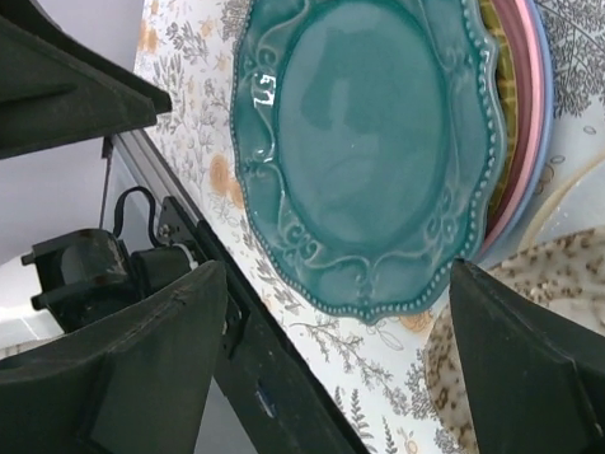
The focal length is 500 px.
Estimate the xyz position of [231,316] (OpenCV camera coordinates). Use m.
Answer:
(-0.067, 0.085, 0.490)

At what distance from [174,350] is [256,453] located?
1.390 ft

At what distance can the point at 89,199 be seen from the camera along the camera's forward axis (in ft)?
2.596

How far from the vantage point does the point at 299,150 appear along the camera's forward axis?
11.96 inches

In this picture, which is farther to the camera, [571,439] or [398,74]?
[398,74]

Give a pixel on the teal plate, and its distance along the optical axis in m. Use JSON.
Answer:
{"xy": [361, 113], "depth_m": 0.256}

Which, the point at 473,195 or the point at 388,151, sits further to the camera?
the point at 388,151

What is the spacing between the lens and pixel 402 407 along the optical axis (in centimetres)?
32.2

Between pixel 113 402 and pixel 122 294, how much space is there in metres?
0.406

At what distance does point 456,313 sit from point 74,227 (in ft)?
2.558

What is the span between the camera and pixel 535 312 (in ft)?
0.322

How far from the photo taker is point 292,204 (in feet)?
1.031

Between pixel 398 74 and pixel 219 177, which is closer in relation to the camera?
pixel 398 74

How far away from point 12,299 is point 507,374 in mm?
435

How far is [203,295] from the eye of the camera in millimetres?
127

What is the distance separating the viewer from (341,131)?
0.271 meters

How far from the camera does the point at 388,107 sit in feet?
0.788

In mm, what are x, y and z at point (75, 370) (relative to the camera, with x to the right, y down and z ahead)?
(-31, 20, 73)
